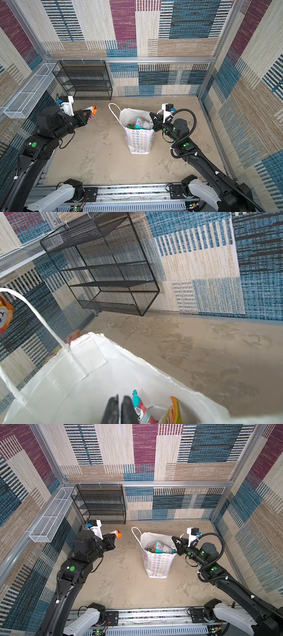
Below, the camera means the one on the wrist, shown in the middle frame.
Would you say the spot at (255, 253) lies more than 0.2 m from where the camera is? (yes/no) yes
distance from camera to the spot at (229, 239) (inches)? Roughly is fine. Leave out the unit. 19
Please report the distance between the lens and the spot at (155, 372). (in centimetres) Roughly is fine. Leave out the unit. 24
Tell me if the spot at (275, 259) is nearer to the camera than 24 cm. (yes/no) no
